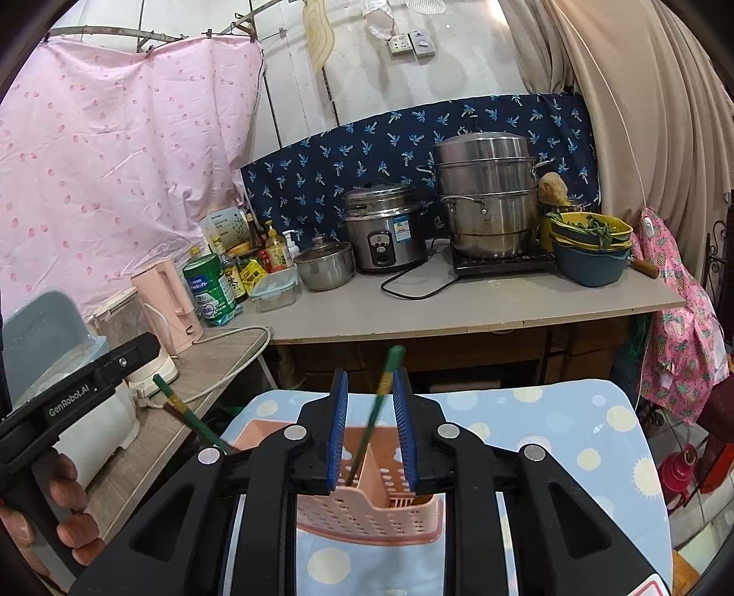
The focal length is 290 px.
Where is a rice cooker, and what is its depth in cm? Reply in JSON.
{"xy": [383, 214], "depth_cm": 77.7}
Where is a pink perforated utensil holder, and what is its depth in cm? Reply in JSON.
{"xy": [373, 512], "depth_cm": 18.9}
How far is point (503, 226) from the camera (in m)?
0.62
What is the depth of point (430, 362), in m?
0.70
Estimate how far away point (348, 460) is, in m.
0.25
